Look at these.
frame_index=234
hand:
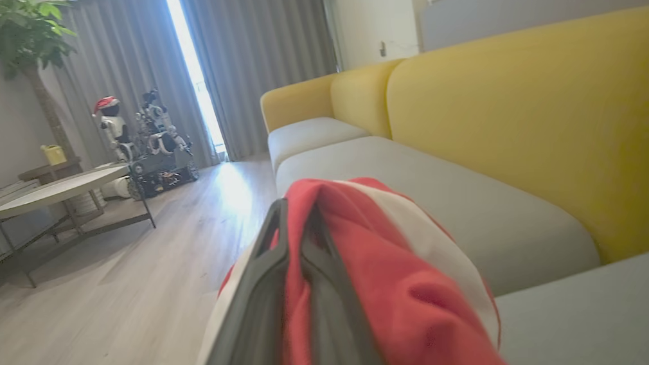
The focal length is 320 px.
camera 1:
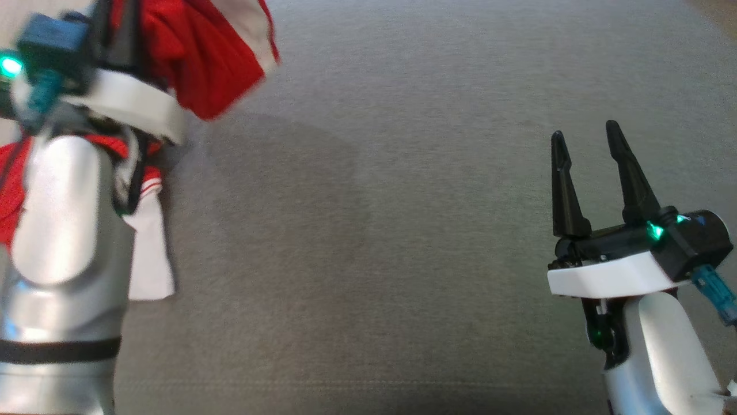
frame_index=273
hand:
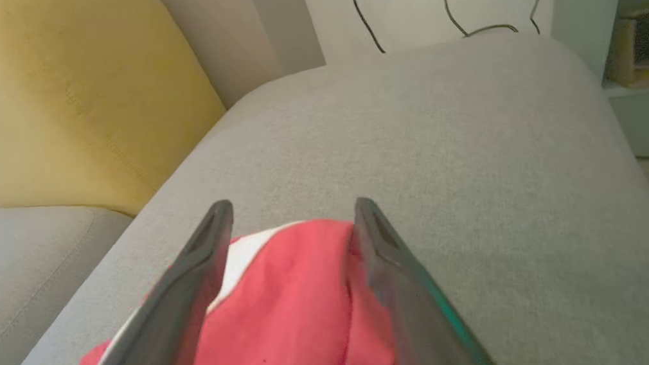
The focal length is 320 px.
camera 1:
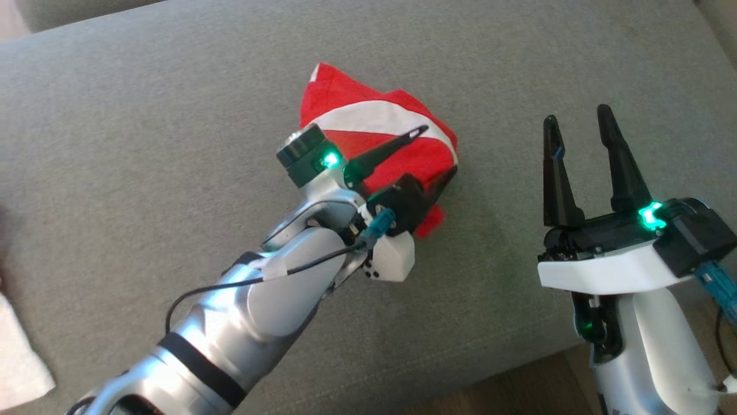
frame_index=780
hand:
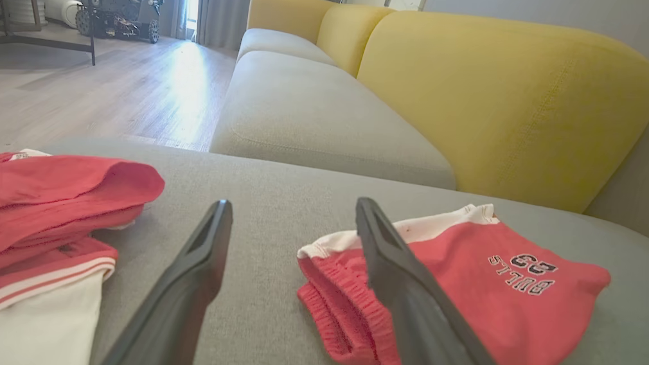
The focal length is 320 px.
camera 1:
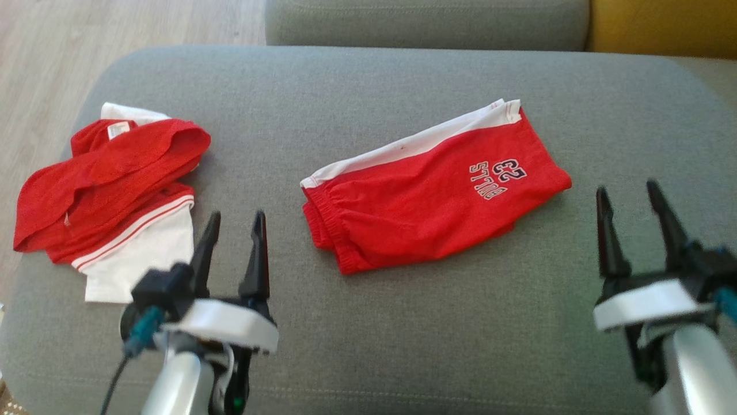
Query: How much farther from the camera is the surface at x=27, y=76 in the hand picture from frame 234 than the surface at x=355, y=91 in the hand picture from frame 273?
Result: 1.99 m.
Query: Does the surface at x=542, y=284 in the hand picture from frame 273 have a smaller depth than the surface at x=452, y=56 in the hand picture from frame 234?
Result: Yes.
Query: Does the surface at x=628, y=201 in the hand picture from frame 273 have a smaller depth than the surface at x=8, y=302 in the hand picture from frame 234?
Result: Yes.
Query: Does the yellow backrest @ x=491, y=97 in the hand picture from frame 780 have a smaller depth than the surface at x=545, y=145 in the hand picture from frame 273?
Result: No.
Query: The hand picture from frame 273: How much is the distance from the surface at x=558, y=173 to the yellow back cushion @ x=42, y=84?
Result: 0.61 m.
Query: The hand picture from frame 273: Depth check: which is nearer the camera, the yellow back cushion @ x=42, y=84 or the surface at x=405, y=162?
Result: The surface at x=405, y=162.
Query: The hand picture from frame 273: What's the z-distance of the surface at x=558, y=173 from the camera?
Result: 0.24 m.
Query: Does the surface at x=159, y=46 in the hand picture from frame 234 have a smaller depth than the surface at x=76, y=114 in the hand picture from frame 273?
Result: No.
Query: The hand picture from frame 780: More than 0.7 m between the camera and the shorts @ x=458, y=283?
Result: No.
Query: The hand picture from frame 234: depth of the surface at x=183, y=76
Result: 3.30 m.
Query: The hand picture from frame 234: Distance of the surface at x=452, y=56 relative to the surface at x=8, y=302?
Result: 2.31 m.
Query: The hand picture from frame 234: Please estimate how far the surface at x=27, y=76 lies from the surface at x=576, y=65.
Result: 3.63 m.
